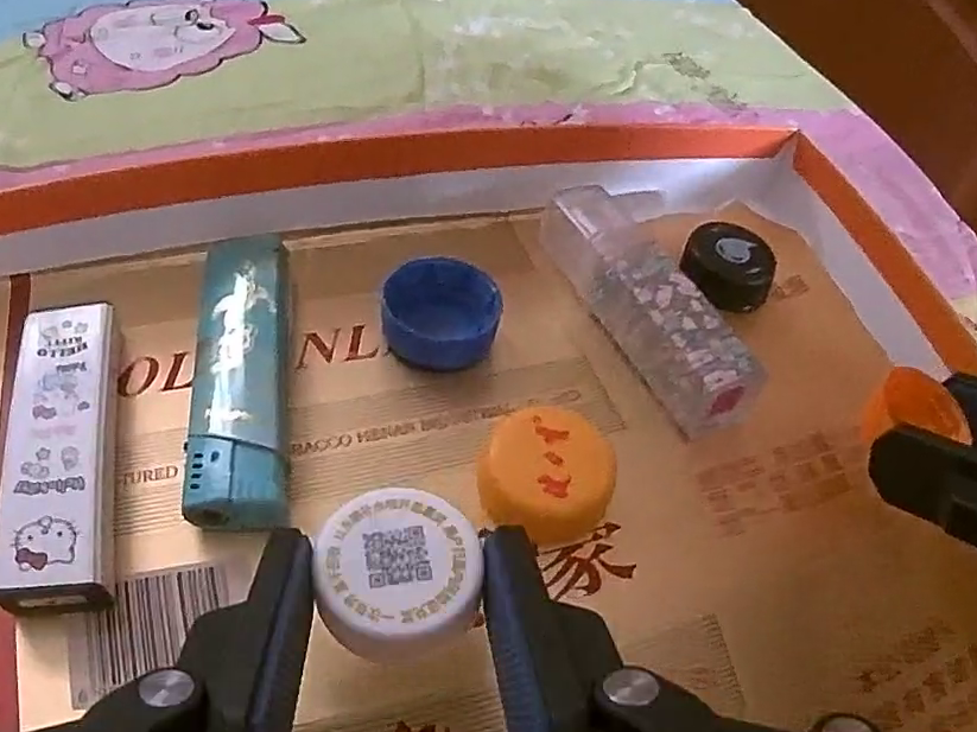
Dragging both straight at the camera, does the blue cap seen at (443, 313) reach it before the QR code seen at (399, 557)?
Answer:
No.
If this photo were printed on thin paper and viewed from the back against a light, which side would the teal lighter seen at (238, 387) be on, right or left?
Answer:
Right.
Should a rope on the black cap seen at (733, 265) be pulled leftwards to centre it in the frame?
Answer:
Yes.
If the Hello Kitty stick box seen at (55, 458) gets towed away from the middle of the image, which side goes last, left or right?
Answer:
Right.
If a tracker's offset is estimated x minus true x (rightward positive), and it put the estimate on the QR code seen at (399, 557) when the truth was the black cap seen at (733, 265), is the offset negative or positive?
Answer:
Negative.
